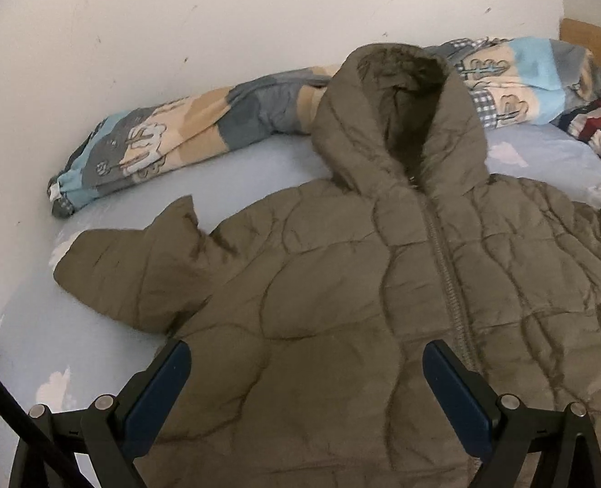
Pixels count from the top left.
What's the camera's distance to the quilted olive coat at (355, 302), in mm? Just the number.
212
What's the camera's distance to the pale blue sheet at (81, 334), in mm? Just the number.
288
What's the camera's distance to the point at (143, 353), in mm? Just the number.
250
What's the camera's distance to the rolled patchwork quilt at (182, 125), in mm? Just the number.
551
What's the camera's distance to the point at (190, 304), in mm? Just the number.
231
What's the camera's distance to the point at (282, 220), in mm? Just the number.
320
